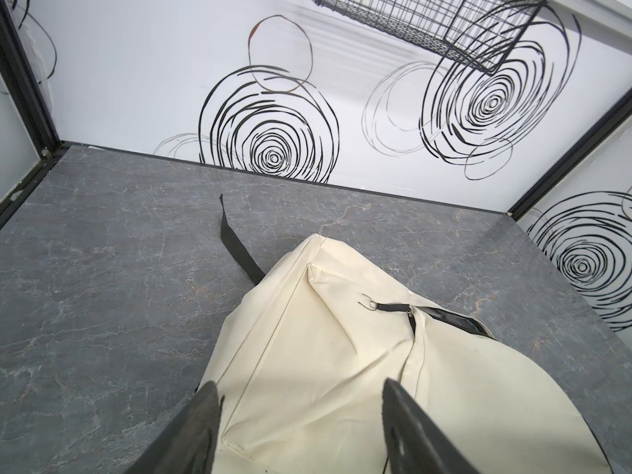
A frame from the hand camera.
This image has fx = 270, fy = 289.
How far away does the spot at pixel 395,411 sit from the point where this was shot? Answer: Looks like 82mm.
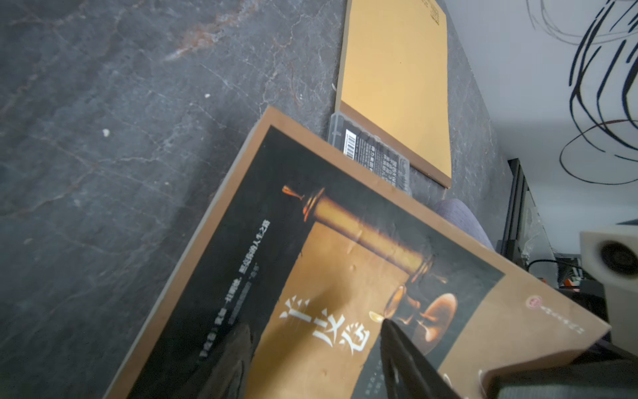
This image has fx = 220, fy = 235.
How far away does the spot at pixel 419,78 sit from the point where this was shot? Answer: Looks like 255mm.
